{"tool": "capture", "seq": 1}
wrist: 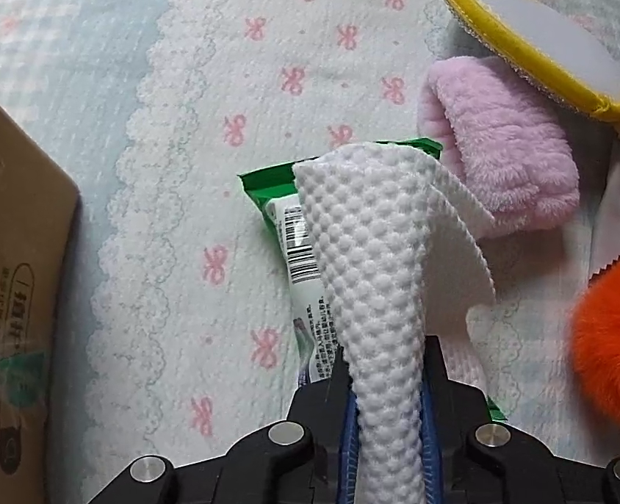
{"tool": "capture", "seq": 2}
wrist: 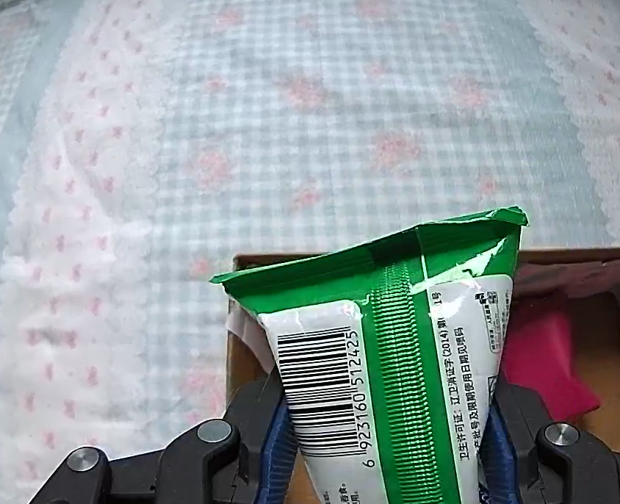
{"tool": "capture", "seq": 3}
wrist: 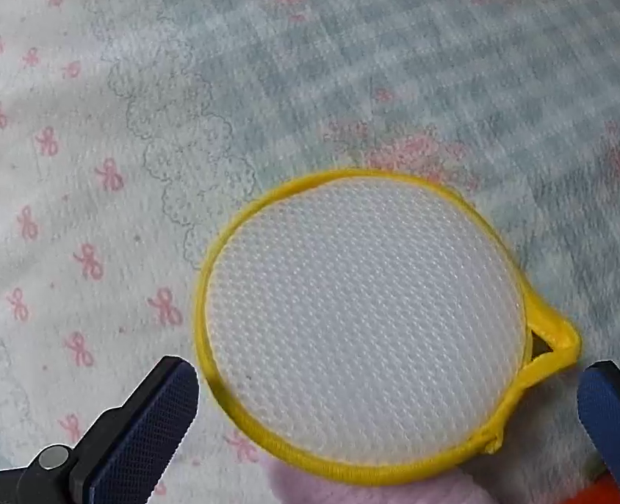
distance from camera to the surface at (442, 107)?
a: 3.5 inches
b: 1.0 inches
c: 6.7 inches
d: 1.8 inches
c
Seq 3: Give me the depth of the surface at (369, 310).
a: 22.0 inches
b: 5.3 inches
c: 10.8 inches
b
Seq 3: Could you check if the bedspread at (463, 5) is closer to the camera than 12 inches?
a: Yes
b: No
a
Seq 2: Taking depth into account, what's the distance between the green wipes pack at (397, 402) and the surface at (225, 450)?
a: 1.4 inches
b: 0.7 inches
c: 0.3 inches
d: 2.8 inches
a
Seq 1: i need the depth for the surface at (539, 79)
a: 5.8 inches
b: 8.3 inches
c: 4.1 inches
a
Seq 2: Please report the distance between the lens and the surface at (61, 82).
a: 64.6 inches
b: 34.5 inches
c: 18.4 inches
c
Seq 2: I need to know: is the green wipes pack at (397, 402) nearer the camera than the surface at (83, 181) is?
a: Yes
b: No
a
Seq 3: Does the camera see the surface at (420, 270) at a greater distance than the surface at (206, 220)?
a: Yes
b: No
b
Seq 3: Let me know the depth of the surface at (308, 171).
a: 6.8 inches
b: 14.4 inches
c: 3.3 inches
a
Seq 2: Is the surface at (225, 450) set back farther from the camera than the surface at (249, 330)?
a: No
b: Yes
a
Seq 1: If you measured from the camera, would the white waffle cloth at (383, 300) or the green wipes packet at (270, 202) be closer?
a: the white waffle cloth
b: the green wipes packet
a
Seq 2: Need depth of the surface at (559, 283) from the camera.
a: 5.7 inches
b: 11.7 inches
b
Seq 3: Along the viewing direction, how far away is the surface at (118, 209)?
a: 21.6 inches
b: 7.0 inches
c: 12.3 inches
b
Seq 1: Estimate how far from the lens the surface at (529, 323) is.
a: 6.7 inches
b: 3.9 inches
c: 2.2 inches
a
